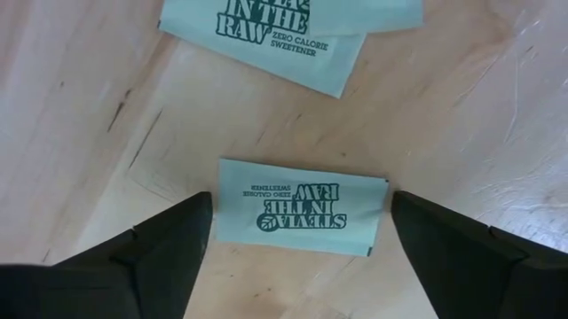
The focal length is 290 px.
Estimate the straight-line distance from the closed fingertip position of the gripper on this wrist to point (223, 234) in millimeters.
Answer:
36

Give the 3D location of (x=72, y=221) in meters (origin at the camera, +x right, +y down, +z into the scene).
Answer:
(-0.084, 0.025, 0.115)

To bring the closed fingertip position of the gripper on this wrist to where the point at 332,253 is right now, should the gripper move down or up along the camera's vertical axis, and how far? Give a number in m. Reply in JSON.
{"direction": "down", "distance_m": 0.019}

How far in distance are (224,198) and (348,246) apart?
0.053m

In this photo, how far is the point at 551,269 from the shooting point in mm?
56

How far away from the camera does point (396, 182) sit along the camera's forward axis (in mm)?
107

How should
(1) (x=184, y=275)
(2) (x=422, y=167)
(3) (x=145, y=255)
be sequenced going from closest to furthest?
(3) (x=145, y=255)
(1) (x=184, y=275)
(2) (x=422, y=167)

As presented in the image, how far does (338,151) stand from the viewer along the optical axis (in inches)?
4.10

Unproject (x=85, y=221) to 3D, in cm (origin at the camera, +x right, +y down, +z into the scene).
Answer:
(-7.8, 2.5, 11.5)

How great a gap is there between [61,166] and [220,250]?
0.224 feet

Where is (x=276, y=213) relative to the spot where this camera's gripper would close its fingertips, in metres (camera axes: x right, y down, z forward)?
(-0.012, 0.002, 0.003)

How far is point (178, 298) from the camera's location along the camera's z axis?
80 mm

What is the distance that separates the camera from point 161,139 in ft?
0.343

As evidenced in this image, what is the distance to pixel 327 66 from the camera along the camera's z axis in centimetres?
9.5

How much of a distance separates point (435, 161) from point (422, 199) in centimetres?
1.6

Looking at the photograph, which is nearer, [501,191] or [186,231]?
[186,231]

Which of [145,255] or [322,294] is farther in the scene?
[322,294]

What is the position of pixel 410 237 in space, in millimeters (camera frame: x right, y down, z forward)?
(43, 26, 96)

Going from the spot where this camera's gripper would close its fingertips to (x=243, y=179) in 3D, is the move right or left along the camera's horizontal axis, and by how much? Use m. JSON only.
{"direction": "left", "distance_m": 0.025}

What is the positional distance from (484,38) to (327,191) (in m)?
0.072

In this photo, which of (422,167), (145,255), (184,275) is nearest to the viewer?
(145,255)

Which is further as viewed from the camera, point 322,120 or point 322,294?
point 322,294

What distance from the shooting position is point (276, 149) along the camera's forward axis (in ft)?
0.343

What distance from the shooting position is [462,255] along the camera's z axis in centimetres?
7.3

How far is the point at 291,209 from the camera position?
111 millimetres

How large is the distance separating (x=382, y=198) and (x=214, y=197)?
0.209 feet

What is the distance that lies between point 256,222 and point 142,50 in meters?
0.073
